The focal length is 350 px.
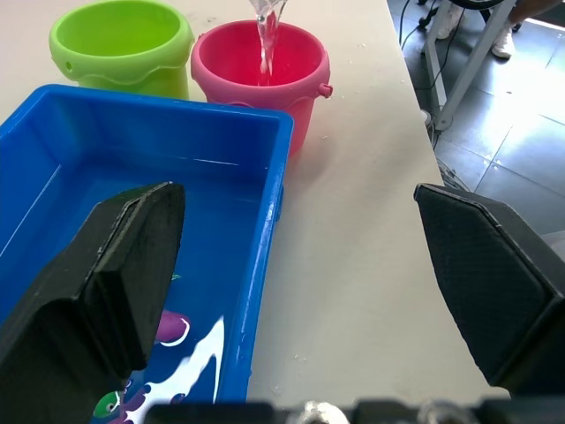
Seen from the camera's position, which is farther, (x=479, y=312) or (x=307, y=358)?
(x=307, y=358)

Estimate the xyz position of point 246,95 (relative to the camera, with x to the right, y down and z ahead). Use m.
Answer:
(-0.027, -0.088, 0.264)

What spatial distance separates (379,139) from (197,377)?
0.291 meters

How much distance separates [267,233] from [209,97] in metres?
0.137

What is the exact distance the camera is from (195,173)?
11.81 inches

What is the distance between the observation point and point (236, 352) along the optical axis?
6.31 inches

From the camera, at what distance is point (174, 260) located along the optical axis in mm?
90

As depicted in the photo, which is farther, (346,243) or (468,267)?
(346,243)

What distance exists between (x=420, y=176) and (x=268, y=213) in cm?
20.4

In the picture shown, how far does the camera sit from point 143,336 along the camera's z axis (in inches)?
2.68

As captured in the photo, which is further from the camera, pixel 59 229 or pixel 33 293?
pixel 59 229

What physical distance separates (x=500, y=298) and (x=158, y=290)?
7.0 centimetres

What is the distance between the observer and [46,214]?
0.270 m

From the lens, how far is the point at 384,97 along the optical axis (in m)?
0.423

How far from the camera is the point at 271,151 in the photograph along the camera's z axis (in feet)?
0.899

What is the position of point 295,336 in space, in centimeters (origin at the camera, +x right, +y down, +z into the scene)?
(0.9, 8.6, 23.8)

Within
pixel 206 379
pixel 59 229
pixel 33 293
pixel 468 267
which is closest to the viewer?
pixel 33 293

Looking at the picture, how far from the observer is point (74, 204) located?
0.946ft

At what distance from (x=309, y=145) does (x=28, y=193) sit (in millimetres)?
247

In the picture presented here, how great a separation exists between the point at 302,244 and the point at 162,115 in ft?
0.489

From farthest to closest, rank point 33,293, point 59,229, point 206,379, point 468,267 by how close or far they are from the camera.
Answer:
point 59,229
point 206,379
point 468,267
point 33,293

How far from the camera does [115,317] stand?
6.2 centimetres

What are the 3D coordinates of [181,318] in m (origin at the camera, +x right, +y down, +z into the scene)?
(-0.063, 0.067, 0.219)
